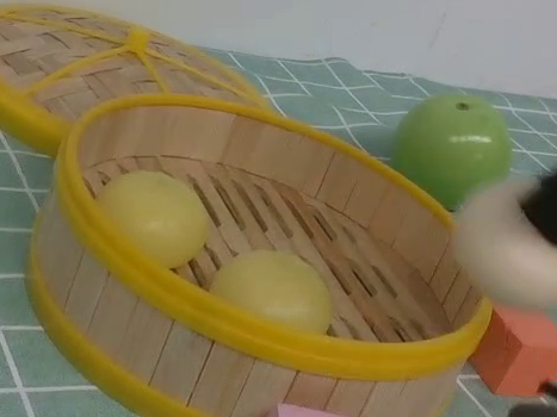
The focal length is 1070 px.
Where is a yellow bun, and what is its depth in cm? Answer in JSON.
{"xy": [149, 204], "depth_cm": 49.1}
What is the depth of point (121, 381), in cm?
45.8
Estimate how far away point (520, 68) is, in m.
1.04
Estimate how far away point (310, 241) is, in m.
0.59
